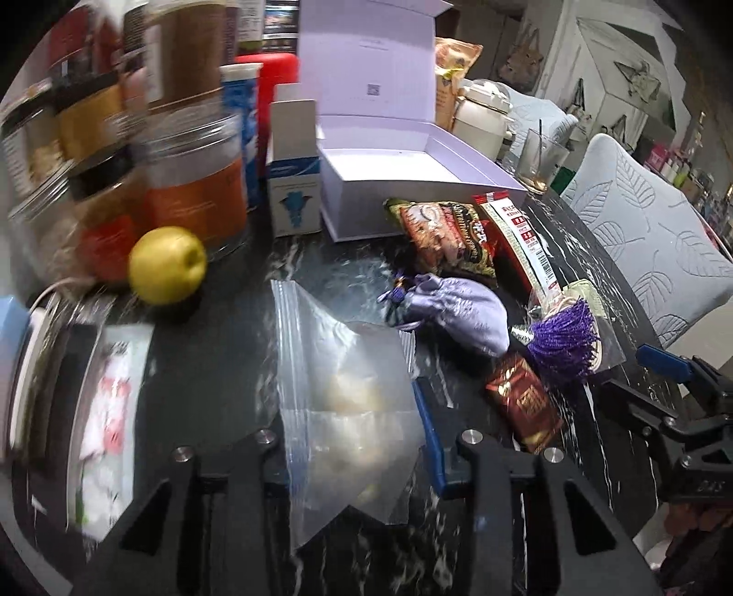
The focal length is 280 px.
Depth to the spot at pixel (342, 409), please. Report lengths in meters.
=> 0.095 m
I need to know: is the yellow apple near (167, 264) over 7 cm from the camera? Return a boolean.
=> true
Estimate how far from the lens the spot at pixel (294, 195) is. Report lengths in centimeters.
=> 20.2 cm
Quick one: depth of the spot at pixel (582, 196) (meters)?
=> 0.438 m
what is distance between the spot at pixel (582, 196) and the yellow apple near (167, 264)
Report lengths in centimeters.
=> 69.9 cm
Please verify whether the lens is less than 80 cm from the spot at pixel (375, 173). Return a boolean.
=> true
